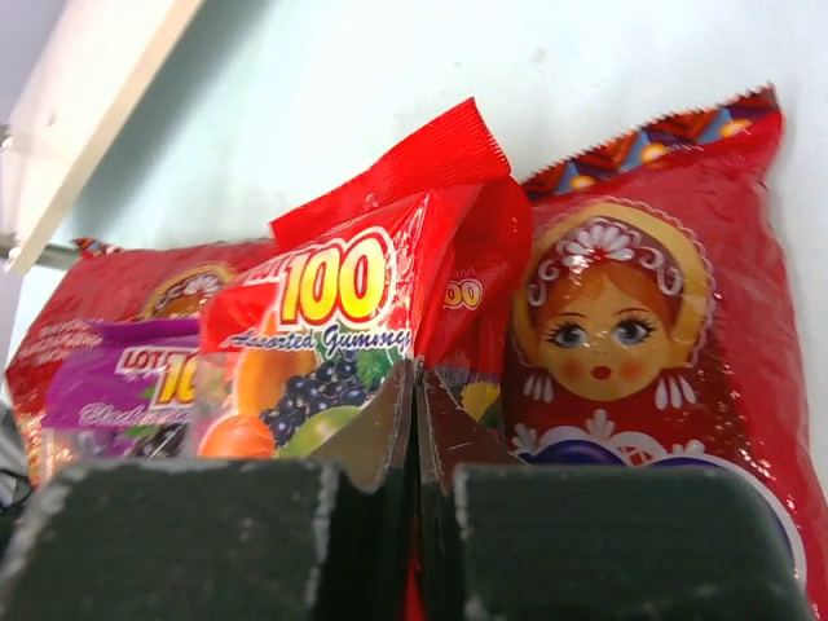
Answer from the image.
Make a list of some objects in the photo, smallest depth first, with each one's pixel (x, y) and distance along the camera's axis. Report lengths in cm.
1. purple gummy candy bag: [130, 393]; 24.4 cm
2. red doll candy bag: [109, 282]; 33.2 cm

